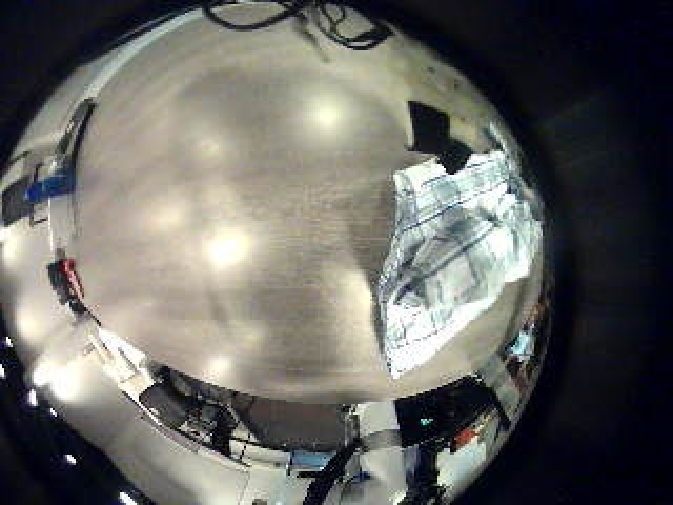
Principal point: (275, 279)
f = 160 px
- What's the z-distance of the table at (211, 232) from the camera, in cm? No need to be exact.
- Around 16 cm
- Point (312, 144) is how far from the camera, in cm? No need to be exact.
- Around 11 cm
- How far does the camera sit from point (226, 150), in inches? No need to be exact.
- Around 5 in
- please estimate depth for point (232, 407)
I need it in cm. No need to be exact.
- Around 190 cm
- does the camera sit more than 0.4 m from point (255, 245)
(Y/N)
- N
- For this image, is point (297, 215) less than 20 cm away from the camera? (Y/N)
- Y
